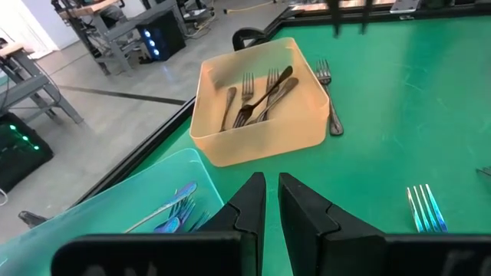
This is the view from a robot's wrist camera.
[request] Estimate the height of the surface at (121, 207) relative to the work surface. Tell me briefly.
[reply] Relative to the work surface, the height of the surface at (121, 207) is 3 cm.
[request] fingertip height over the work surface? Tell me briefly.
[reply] To bring its tips level with the work surface, the hand must descend 17 cm.
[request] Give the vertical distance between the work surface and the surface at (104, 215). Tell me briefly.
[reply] Relative to the work surface, the height of the surface at (104, 215) is 4 cm.
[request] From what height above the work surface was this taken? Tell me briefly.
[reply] The camera is 25 cm above the work surface.
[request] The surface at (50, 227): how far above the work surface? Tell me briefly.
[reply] Measured up from the work surface, the surface at (50, 227) is at 6 cm.
